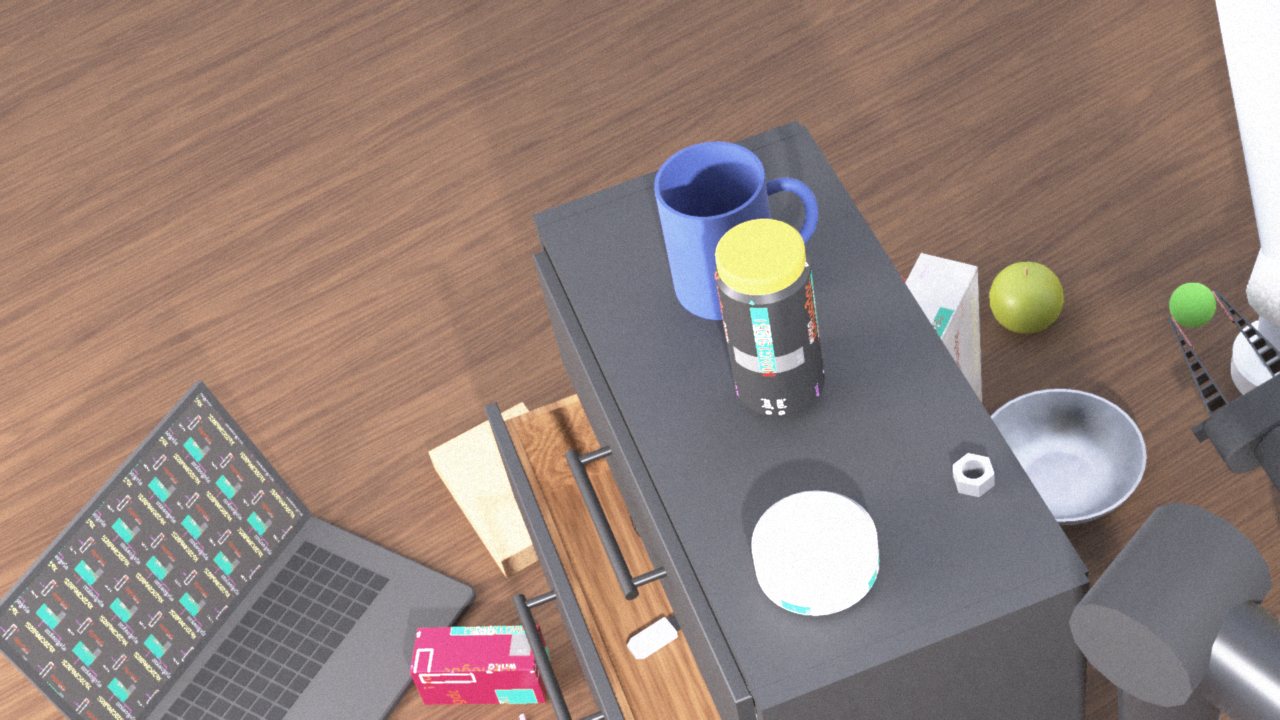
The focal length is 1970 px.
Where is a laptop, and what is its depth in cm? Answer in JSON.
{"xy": [217, 594], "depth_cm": 199.2}
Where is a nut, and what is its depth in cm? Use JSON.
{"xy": [973, 466], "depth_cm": 139.0}
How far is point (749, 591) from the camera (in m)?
1.36
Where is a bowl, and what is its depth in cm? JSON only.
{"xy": [1074, 451], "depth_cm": 198.7}
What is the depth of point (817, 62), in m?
2.44
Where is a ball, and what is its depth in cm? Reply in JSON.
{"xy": [1192, 305], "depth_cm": 185.4}
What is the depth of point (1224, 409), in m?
1.78
